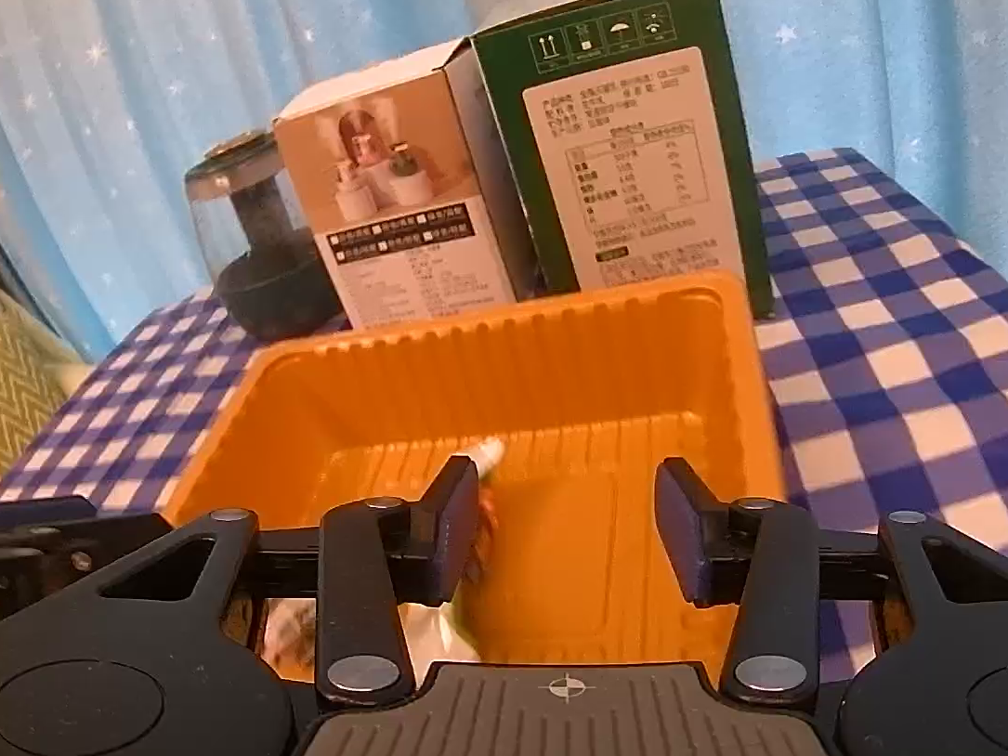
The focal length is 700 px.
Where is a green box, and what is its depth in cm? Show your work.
Location: (611, 89)
Edge pixels: (517, 185), (746, 137)
Apparent span = sqrt((746 - 517)^2 + (185 - 137)^2) = 234 px
True span: about 12.4 cm
Depth = focal length * true span / apparent span = 700 * 12.4 / 234 = 37.1 cm
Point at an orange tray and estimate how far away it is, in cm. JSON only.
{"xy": [595, 386], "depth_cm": 34.7}
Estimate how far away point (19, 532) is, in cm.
12.7
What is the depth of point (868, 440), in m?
0.298
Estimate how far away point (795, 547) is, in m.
0.082
